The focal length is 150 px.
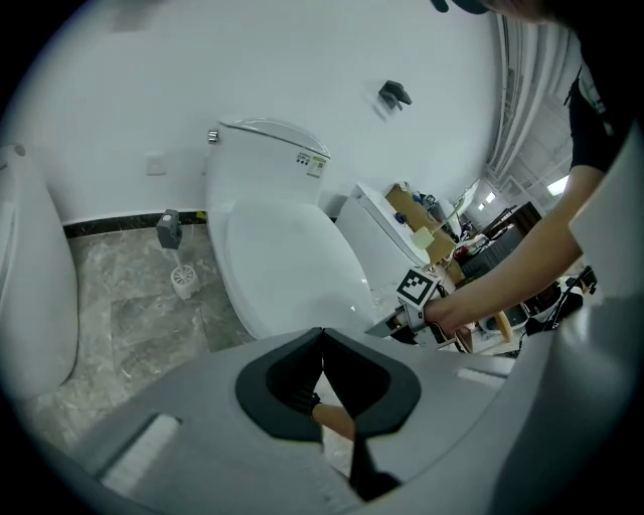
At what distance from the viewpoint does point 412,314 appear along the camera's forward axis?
0.235 meters

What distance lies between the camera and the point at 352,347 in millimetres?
74

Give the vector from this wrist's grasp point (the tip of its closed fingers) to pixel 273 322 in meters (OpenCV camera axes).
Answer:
(-0.088, 0.061, 0.129)

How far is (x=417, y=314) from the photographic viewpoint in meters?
0.229

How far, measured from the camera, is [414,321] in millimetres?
229

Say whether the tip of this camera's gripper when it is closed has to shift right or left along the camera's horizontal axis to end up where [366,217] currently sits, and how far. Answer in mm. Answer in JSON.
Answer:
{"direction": "right", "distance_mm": 286}

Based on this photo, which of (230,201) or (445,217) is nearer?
(230,201)

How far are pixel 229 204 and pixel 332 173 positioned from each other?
766mm

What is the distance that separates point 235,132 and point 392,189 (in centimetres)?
152.9

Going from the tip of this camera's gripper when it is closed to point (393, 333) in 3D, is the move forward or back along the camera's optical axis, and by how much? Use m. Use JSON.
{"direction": "forward", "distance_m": 0.169}

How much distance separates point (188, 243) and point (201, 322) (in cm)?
40.9

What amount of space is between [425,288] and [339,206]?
1.155 meters

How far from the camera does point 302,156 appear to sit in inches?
17.38

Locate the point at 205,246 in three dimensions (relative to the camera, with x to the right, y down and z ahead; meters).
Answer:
(-0.594, -0.042, 0.676)

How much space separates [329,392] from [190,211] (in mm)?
1133

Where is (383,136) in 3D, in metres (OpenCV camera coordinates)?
(0.432, -0.811, 0.832)

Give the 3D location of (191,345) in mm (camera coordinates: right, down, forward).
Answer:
(-483, 341, 415)

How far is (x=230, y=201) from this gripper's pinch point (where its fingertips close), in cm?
44.2

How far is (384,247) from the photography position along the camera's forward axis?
2.857 ft

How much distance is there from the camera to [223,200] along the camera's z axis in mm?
377

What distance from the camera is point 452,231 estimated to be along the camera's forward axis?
1177 mm

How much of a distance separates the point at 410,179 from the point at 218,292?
6.380ft

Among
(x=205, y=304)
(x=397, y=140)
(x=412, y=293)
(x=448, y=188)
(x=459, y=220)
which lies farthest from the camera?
(x=448, y=188)

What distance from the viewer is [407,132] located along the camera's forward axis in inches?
33.84

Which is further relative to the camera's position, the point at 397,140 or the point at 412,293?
the point at 397,140

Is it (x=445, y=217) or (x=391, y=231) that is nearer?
(x=391, y=231)

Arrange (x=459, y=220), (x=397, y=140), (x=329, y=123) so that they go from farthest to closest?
(x=459, y=220)
(x=397, y=140)
(x=329, y=123)
